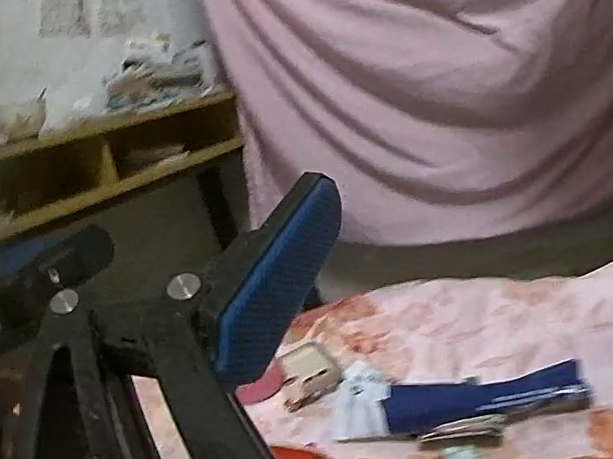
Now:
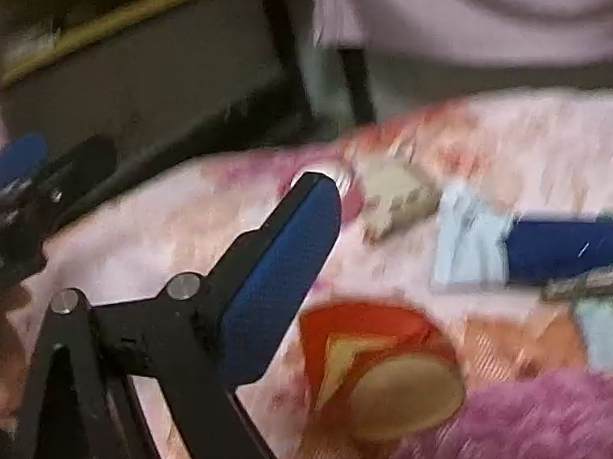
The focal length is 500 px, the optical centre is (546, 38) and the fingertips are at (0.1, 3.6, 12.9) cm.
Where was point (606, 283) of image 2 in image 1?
[461, 429]
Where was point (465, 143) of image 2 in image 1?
[366, 329]
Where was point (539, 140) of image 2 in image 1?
[425, 322]
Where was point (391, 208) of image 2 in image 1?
[305, 384]
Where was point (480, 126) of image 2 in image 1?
[378, 314]
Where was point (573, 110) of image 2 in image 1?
[452, 296]
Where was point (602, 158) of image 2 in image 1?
[475, 333]
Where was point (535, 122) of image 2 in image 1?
[422, 307]
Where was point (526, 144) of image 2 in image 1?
[415, 326]
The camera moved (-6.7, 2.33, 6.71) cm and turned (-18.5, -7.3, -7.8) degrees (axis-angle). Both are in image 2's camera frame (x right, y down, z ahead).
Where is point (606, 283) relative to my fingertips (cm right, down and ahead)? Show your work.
Match in image 1: (461, 429)
Lens distortion: too large to triangulate
Depth ≈ 20.8 cm
Right of the camera ≈ 2.7 cm
Down from the camera ≈ 11.3 cm
From the fingertips = (right, down, depth) - fingertips = (2.7, 11.3, 20.8) - (0.1, 3.6, 12.9) = (2.6, 7.7, 7.9) cm
Is that point where the fingertips would close? no
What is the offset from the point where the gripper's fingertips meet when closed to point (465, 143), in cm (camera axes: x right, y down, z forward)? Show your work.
Match in image 1: (366, 329)
Lens distortion: too large to triangulate
Depth ≈ 34.9 cm
Right of the camera ≈ -5.8 cm
Down from the camera ≈ 7.6 cm
From the fingertips = (right, down, depth) - fingertips = (-5.8, 7.6, 34.9) - (0.1, 3.6, 12.9) = (-5.9, 4.0, 22.0) cm
Is that point where the fingertips would close? no
